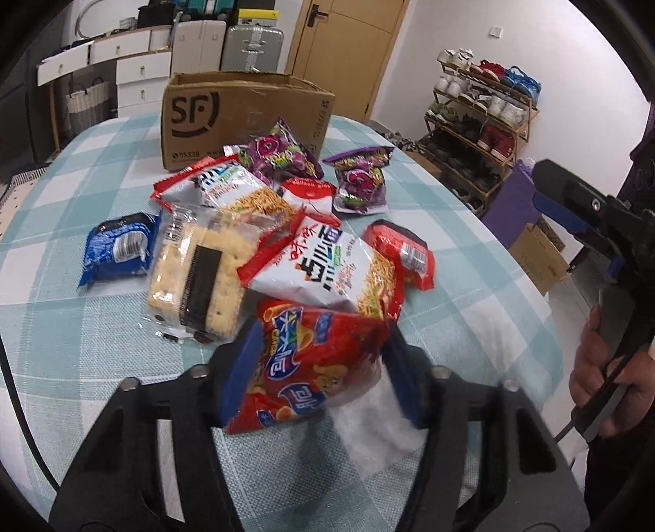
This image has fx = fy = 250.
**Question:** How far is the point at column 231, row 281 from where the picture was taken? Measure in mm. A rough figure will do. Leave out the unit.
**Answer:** 158

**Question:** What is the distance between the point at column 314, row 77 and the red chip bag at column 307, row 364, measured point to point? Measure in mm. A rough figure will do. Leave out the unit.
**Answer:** 3214

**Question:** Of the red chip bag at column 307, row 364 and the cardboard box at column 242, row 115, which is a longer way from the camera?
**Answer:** cardboard box

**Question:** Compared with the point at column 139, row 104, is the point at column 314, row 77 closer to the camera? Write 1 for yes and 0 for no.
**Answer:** 0

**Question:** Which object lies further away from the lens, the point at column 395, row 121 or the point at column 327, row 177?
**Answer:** point at column 395, row 121

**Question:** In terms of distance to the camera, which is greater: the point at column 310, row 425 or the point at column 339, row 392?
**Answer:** point at column 310, row 425

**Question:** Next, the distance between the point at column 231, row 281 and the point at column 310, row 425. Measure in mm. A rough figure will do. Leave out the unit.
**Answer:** 108

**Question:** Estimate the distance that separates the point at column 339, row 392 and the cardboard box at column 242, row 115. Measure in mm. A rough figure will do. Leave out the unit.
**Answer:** 316

